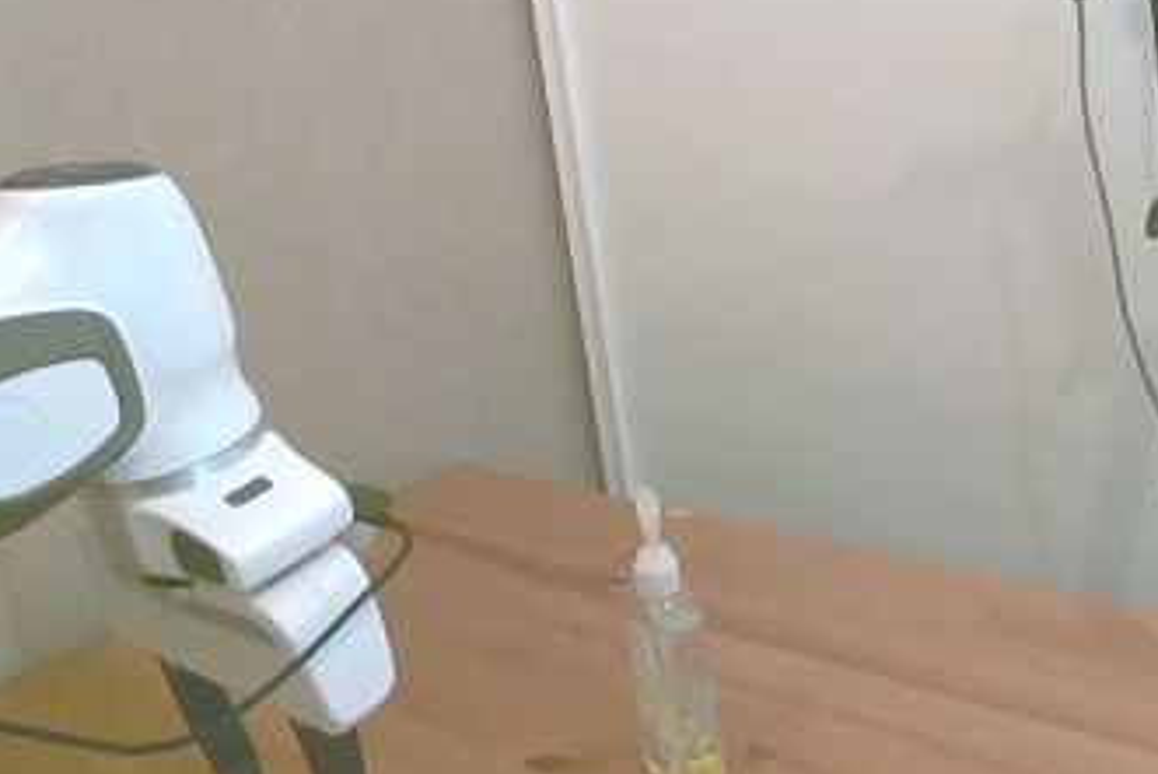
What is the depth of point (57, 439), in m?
0.537
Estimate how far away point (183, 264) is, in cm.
59.2
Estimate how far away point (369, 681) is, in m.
0.610
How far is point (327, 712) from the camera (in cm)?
60.1
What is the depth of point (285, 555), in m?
0.587
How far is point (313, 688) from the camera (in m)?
0.596
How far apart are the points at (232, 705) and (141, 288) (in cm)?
25.8
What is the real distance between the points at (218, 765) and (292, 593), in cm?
19.0
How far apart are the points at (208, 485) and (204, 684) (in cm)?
15.7
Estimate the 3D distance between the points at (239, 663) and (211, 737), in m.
0.099
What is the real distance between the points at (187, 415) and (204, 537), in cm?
5.5
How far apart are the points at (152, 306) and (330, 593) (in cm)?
14.4
